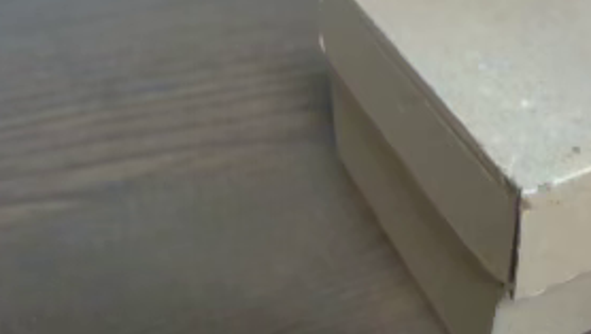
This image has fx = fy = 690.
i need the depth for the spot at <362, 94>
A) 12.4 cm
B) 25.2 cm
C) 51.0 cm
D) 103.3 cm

B) 25.2 cm

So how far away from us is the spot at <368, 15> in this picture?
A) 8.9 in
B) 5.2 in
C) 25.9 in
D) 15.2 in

A) 8.9 in

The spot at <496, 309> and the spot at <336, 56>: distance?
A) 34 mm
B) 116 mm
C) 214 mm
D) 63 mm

B) 116 mm

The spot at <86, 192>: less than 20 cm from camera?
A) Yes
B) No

B) No

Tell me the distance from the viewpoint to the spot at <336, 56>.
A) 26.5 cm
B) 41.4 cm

A) 26.5 cm

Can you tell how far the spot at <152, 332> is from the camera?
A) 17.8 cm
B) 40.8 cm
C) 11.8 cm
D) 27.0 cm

D) 27.0 cm

